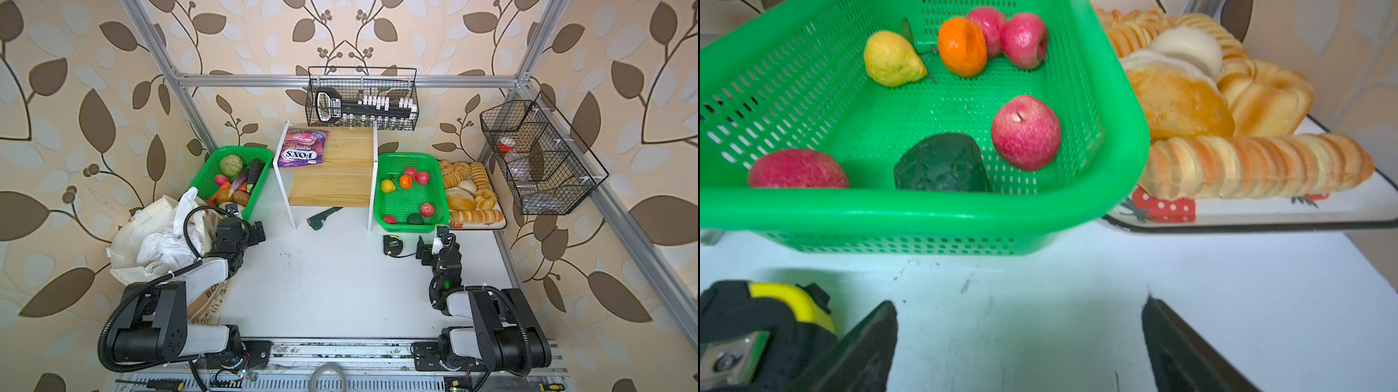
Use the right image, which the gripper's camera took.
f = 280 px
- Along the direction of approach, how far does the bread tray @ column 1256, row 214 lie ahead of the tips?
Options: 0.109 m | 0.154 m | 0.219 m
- 0.109 m
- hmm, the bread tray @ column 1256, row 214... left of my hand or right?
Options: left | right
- right
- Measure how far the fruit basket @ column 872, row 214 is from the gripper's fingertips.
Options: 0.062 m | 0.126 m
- 0.062 m
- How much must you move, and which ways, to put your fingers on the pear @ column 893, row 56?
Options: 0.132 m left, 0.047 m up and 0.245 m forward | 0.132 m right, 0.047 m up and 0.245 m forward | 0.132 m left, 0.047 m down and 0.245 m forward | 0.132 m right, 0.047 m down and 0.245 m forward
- 0.132 m left, 0.047 m up and 0.245 m forward
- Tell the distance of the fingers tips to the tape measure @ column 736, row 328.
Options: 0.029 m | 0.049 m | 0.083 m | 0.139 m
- 0.139 m
